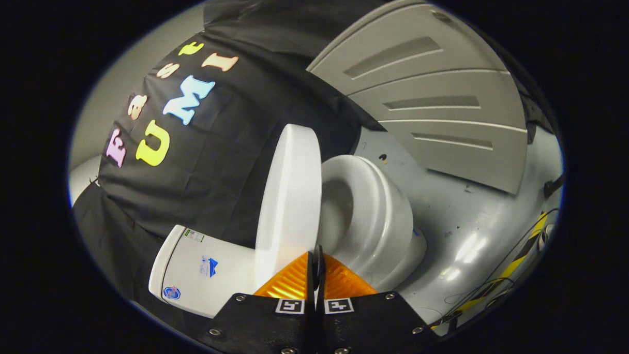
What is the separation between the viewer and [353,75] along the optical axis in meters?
0.257

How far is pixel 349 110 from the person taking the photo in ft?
3.439

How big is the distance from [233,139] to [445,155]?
3.363 ft

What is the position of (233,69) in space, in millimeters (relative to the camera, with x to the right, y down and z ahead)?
(-545, -832, 814)

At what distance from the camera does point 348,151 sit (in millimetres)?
1149

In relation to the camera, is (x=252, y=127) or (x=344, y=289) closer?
(x=344, y=289)

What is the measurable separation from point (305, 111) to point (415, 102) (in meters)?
0.865

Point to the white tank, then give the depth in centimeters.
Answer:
(200, 272), 27.2 centimeters

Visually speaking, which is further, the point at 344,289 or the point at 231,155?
the point at 231,155

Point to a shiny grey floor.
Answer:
(474, 223)

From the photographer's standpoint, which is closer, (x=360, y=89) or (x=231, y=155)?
(x=360, y=89)

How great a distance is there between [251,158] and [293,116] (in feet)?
1.281

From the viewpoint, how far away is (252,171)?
98.7cm

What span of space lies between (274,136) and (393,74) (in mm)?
867

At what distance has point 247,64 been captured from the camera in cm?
83.1

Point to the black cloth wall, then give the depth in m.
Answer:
[205, 161], 0.894 m

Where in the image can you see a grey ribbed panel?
(437, 93)

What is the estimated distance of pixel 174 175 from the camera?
0.847 meters

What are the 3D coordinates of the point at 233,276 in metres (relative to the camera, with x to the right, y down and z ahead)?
(-0.203, 0.277, 0.311)

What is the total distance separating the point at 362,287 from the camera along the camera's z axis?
0.269 feet

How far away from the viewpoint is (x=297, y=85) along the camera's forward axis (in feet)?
3.135
